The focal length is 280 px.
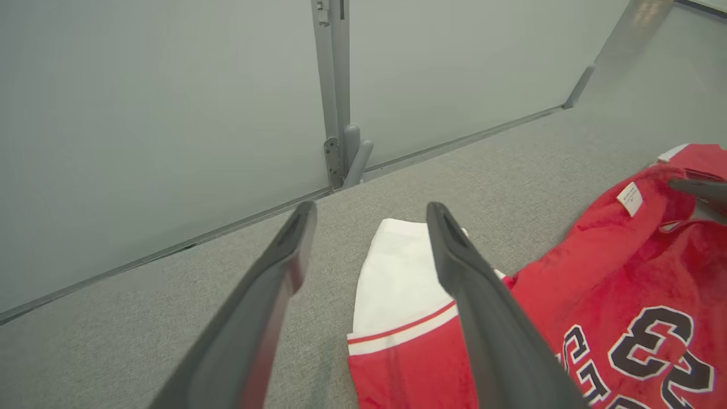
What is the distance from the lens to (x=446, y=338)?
0.777 feet

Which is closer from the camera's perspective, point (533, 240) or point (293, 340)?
point (293, 340)

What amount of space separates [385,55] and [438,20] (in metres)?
0.132

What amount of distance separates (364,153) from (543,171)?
0.399 meters

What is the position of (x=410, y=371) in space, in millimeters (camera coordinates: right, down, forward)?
(36, 141, 218)

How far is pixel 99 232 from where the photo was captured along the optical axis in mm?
513

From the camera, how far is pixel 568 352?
0.233 metres

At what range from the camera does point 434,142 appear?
0.810m

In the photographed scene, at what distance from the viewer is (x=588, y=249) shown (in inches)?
11.53

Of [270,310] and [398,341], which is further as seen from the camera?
[398,341]

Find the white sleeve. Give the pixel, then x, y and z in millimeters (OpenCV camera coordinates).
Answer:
(397,279), at (33, 84, 274)

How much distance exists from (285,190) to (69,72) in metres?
0.407

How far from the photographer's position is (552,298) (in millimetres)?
258

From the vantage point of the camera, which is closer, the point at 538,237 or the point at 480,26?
the point at 538,237

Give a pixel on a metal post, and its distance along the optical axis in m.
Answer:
[331, 115], 0.584 m

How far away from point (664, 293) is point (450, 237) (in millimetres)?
341

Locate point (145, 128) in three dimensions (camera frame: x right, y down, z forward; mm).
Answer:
(-356, -108, 436)

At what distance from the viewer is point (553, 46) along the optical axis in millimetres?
756

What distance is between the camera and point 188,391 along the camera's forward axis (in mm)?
48
